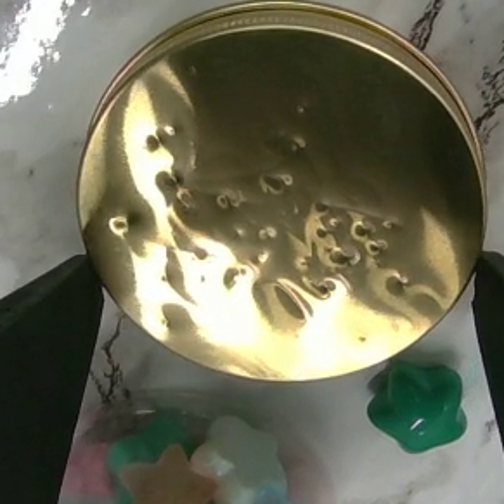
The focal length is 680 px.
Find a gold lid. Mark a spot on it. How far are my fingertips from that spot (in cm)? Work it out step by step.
Where the fingertips would meet: pixel (285, 270), depth: about 14.9 cm
Gold lid: pixel (283, 177), depth: about 14.3 cm
Forward = object depth - fingertip depth = 14.3 - 14.9 = -0.6 cm
Right of the fingertips: about 0.0 cm
Down from the fingertips: about -2.0 cm
Distance = sqrt(forward^2 + right^2 + down^2) = sqrt((-0.6)^2 + 0.0^2 + (-2.0)^2) = 2.1 cm
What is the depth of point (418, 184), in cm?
14.2
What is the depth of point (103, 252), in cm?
15.4
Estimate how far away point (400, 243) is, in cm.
14.9
